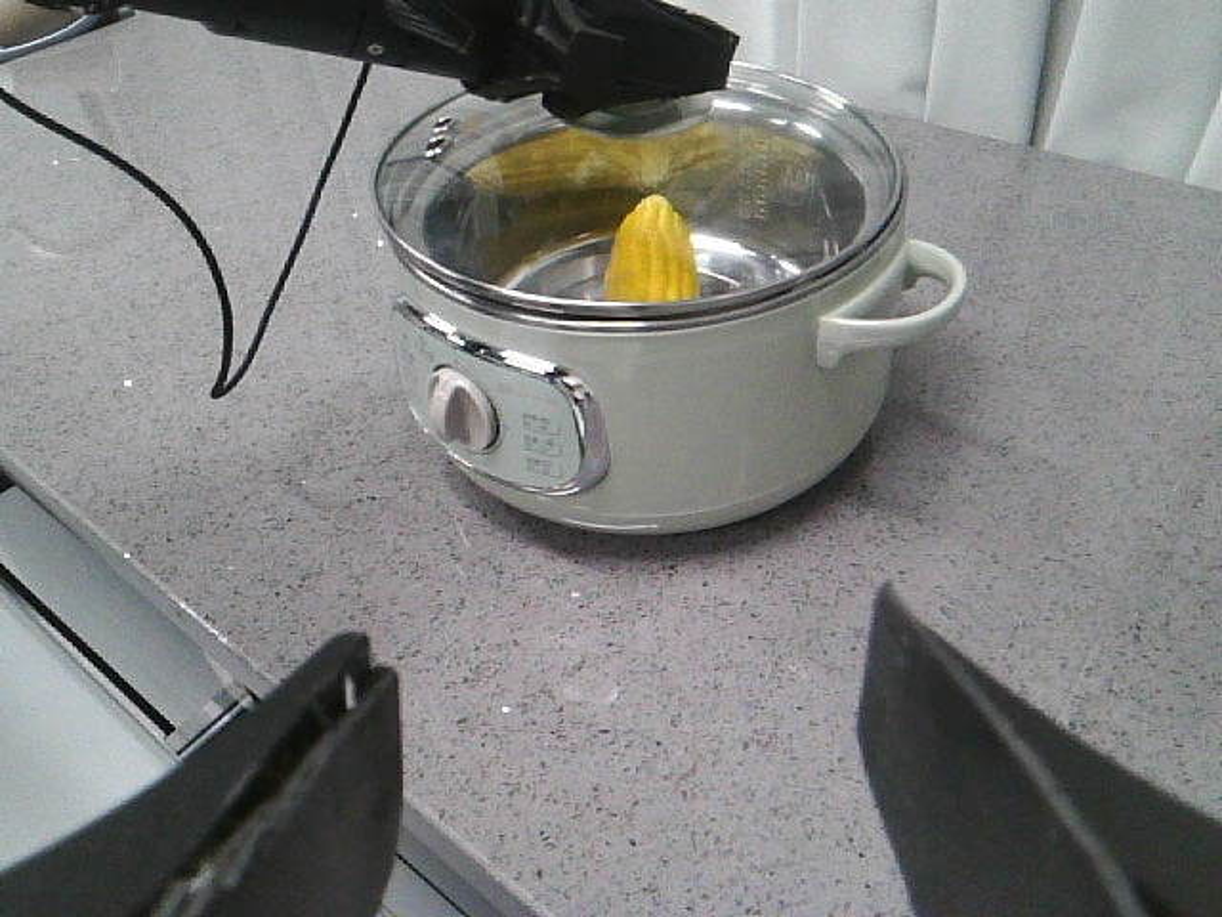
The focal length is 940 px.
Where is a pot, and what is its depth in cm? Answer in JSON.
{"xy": [684, 415], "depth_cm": 37.6}
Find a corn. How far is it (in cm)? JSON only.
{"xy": [652, 268], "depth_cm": 45.9}
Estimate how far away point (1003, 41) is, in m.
0.679
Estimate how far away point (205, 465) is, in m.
0.513
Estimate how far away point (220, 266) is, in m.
0.666
